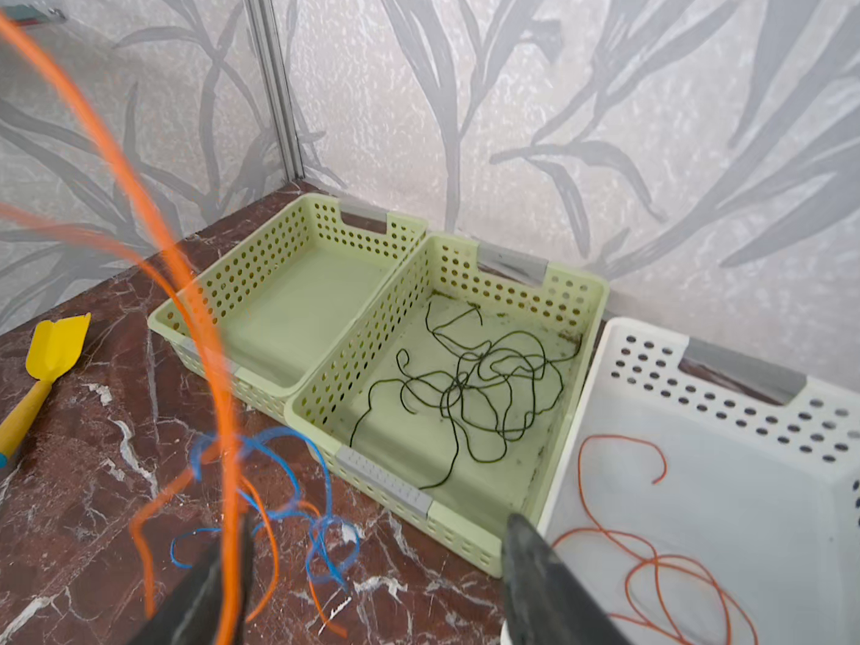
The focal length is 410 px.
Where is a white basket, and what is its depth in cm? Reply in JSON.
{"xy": [799, 493], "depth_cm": 34.3}
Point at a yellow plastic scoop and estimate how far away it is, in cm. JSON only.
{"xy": [55, 348], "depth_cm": 53.1}
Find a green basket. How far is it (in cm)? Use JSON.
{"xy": [458, 271], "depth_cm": 52.5}
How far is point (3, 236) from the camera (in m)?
0.59
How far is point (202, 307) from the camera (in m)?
0.50
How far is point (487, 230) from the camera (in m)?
0.62
